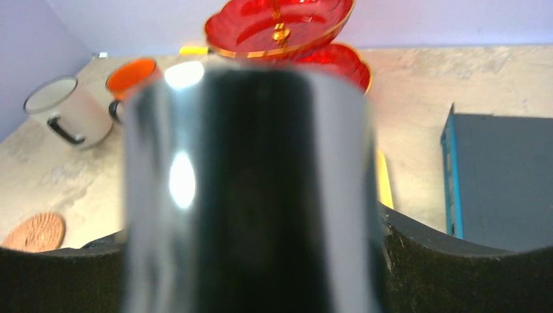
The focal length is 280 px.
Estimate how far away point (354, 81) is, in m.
0.414
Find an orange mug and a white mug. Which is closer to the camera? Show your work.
Orange mug: pixel (139, 72), depth ≈ 48.8 cm
White mug: pixel (60, 104), depth ≈ 43.0 cm
Comparison: 43.0 < 48.8
Closer to the camera: white mug
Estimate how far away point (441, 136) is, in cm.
35.8
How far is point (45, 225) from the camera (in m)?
0.403
